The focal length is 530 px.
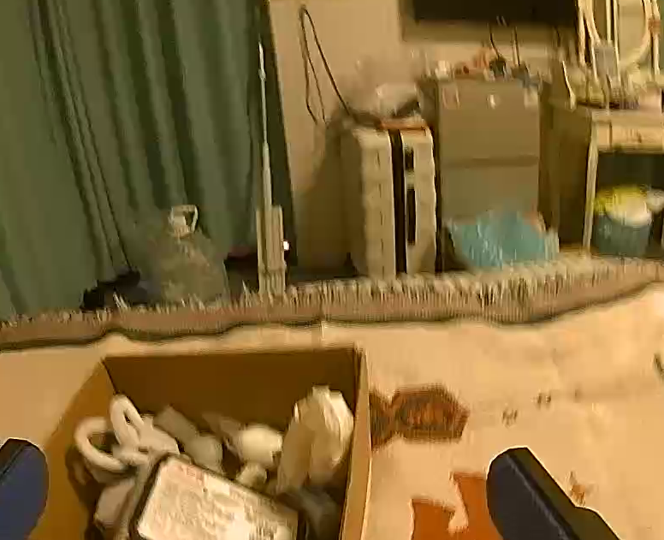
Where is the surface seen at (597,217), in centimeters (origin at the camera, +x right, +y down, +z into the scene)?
(106.3, -21.3, 190.9)

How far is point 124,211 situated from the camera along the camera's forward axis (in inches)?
86.14

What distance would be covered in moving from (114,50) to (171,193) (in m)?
0.679

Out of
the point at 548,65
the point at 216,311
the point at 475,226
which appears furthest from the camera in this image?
the point at 548,65

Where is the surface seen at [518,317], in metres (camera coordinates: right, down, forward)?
(0.221, 0.053, 0.596)

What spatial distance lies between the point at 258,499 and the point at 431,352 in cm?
27.4

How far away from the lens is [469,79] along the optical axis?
1.714 m

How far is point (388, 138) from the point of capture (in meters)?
1.715

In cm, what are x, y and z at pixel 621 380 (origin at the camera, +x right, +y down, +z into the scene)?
(28.9, 10.4, 45.7)

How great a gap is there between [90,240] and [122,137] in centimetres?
48.2

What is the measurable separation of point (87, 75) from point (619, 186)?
2280 mm

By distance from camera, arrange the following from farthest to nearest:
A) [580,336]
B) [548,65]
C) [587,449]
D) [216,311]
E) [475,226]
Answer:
[548,65] > [475,226] > [216,311] > [580,336] > [587,449]

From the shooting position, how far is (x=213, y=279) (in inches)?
68.36

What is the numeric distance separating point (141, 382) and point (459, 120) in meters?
1.570

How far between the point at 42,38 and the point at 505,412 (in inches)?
84.33

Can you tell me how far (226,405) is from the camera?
0.420 m

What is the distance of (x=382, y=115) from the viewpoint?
1.767 m

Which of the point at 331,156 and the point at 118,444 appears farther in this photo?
the point at 331,156

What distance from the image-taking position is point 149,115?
6.736 feet

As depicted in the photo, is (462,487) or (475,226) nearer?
(462,487)

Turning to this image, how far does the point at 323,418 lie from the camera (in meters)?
0.308

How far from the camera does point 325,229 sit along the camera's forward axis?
89.34 inches
